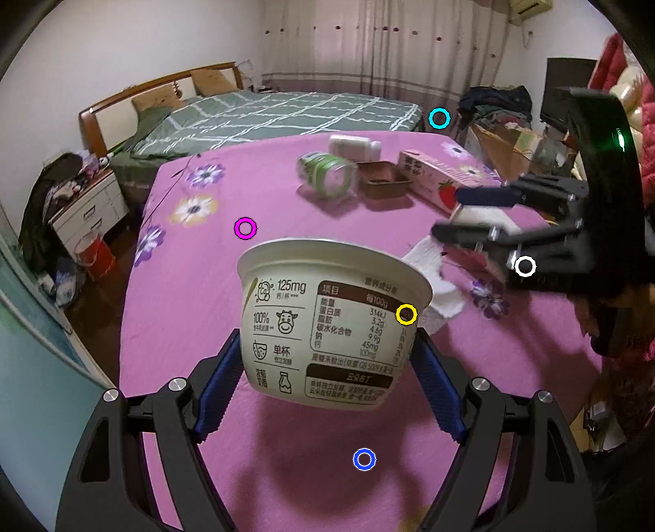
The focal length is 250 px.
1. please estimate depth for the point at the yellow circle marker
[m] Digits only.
0.090
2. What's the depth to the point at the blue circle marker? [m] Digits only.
0.125
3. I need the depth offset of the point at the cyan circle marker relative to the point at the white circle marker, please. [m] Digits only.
2.208
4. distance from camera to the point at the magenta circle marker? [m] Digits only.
0.276
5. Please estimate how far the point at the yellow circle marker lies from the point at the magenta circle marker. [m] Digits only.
0.230
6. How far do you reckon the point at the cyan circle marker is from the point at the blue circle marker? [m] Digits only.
3.133
